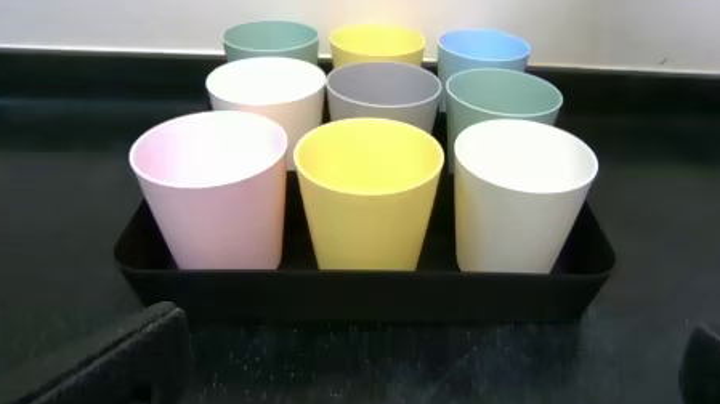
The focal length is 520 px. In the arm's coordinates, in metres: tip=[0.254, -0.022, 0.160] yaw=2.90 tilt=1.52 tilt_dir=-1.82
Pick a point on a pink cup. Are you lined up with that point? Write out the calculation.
Pink cup: at (214, 188)
Spot straight below the gripper: below the picture
Error right in the picture ≈ -0.095 m
Error up in the picture ≈ 0.134 m
Picture right, in the arm's axes = (cos(yaw), sin(yaw)) = (cos(2.90), sin(2.90)) = (-0.971, 0.239)
Picture up, in the arm's axes = (-sin(yaw), cos(yaw)) = (-0.239, -0.971)
Move = error right * picture right + error up * picture up = -0.095 * (-0.971, 0.239) + 0.134 * (-0.239, -0.971) = (0.060, -0.153) m
Target = tip + move = (0.254, -0.022) + (0.060, -0.153) = (0.314, -0.175) m
Length of the move = sqrt(0.060^2 + (-0.153)^2) = 0.164 m
Lined up (within 0.02 m)? 0.164 >= 0.02, so no
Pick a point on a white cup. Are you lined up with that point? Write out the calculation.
White cup: at (525, 193)
Spot straight below the gripper: below the picture
Error right in the picture ≈ 0.048 m
Error up in the picture ≈ 0.149 m
Picture right, in the arm's axes = (cos(yaw), sin(yaw)) = (cos(2.90), sin(2.90)) = (-0.971, 0.239)
Picture up, in the arm's axes = (-sin(yaw), cos(yaw)) = (-0.239, -0.971)
Move = error right * picture right + error up * picture up = 0.048 * (-0.971, 0.239) + 0.149 * (-0.239, -0.971) = (-0.082, -0.133) m
Target = tip + move = (0.254, -0.022) + (-0.082, -0.133) = (0.172, -0.155) m
Length of the move = sqrt((-0.082)^2 + (-0.133)^2) = 0.156 m
Lined up (within 0.02 m)? 0.156 >= 0.02, so no
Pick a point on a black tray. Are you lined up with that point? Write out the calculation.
Black tray: at (364, 290)
Spot straight below the gripper: below the picture
Error right in the picture ≈ -0.025 m
Error up in the picture ≈ 0.137 m
Picture right, in the arm's axes = (cos(yaw), sin(yaw)) = (cos(2.90), sin(2.90)) = (-0.971, 0.239)
Picture up, in the arm's axes = (-sin(yaw), cos(yaw)) = (-0.239, -0.971)
Move = error right * picture right + error up * picture up = -0.025 * (-0.971, 0.239) + 0.137 * (-0.239, -0.971) = (-0.008, -0.139) m
Target = tip + move = (0.254, -0.022) + (-0.008, -0.139) = (0.246, -0.161) m
Length of the move = sqrt((-0.008)^2 + (-0.139)^2) = 0.139 m
Lined up (within 0.02 m)? 0.139 >= 0.02, so no
